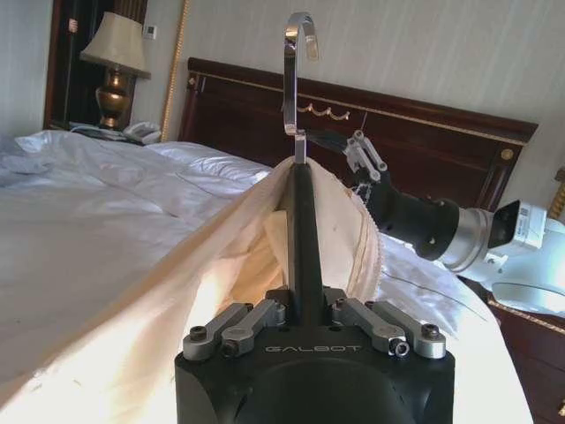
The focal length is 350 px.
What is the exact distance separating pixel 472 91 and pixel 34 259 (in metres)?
1.71

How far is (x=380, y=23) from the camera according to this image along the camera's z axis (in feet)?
5.62

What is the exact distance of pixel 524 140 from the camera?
1.43 metres

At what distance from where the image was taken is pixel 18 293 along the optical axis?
510 mm

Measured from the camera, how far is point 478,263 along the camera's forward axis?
1.149ft

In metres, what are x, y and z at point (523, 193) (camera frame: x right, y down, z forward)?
(1.033, -0.102, 1.491)

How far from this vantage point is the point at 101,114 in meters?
2.40

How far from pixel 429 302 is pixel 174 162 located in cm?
120.0

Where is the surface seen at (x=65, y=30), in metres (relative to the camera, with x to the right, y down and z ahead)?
(-1.919, -1.632, 3.018)

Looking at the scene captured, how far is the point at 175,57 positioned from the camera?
7.737 ft

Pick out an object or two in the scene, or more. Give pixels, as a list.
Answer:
- clothes hanger [290,84]

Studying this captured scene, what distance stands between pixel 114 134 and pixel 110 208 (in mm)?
1574

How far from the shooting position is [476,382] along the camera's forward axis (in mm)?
593

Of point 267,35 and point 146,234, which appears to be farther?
point 267,35

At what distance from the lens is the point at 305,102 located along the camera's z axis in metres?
1.90

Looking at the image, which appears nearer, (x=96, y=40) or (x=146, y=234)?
(x=146, y=234)

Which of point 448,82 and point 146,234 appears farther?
point 448,82

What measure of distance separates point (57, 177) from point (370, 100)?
1.38m
